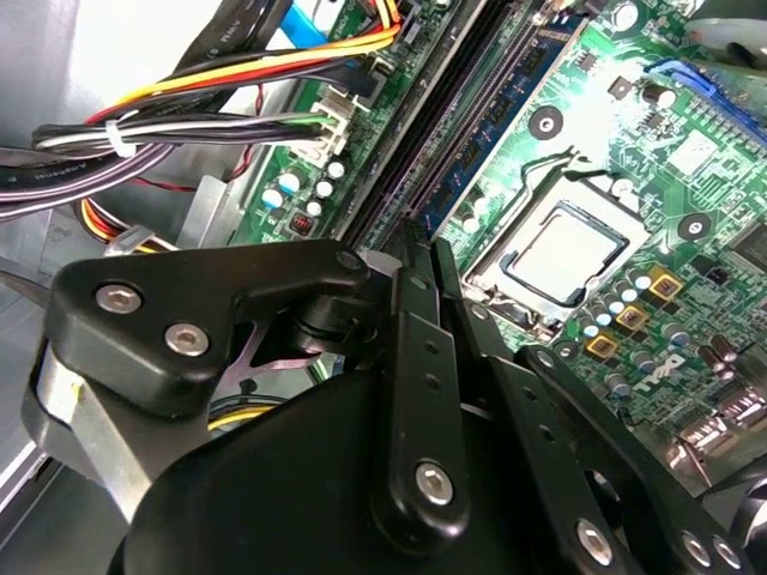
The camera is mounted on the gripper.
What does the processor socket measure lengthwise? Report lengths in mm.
My estimate is 71 mm.
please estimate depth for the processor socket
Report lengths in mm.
Somewhere near 185 mm.
